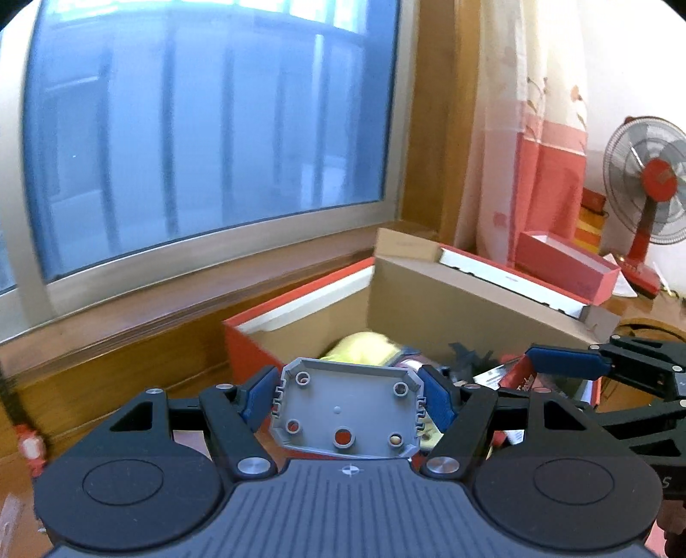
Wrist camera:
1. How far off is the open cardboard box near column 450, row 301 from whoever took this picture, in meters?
Maybe 0.394 meters.
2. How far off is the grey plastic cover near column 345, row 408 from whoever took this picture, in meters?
Maybe 0.129 meters.
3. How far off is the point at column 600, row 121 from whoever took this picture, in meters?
Maybe 0.754 meters.
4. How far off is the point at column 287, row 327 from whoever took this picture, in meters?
Maybe 0.355 meters.
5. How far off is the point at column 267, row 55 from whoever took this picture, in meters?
Maybe 0.385 meters.
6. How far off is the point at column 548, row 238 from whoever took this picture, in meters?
Maybe 0.829 meters.
